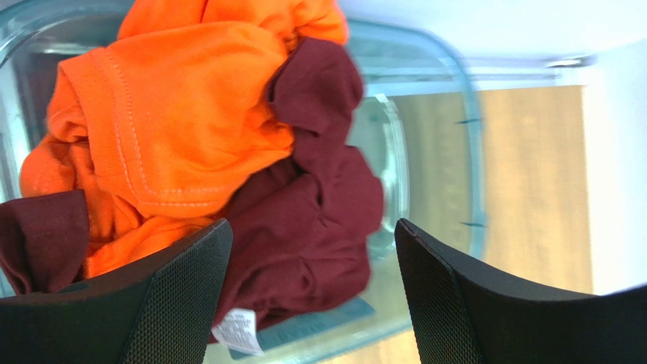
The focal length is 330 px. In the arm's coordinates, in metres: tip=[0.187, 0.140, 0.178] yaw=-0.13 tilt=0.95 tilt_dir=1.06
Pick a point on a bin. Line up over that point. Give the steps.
Bin: pixel (472, 151)
Where the gripper would land: (269, 215)
Gap right in the picture ~ 0.201 m
Gap up in the picture ~ 0.049 m
Picture right, in the arm's axes = (cos(yaw), sin(yaw)) = (cos(-0.13), sin(-0.13)) = (0.992, -0.130)
Picture up, in the arm's axes = (-sin(yaw), cos(yaw)) = (0.130, 0.992)
Move = gap right * picture right + gap up * picture up = 0.201 * (0.992, -0.130) + 0.049 * (0.130, 0.992) = (0.206, 0.022) m
Goal = tip + move = (0.187, 0.140) + (0.206, 0.022) = (0.393, 0.162) m
Length of the move = sqrt(0.206**2 + 0.022**2) = 0.207 m
Already lined up (within 0.02 m)? 0.207 >= 0.02, so no
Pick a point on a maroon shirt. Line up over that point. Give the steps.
Maroon shirt: pixel (327, 182)
Where the gripper would land: (269, 215)
Gap right in the picture ~ 0.053 m
Gap up in the picture ~ 0.020 m
Picture right, in the arm's axes = (cos(yaw), sin(yaw)) = (cos(-0.13), sin(-0.13)) = (0.992, -0.130)
Picture up, in the arm's axes = (-sin(yaw), cos(yaw)) = (0.130, 0.992)
Move = gap right * picture right + gap up * picture up = 0.053 * (0.992, -0.130) + 0.020 * (0.130, 0.992) = (0.055, 0.013) m
Goal = tip + move = (0.187, 0.140) + (0.055, 0.013) = (0.242, 0.153) m
Length of the move = sqrt(0.055**2 + 0.013**2) = 0.057 m
Already lined up (within 0.02 m)? 0.057 >= 0.02, so no
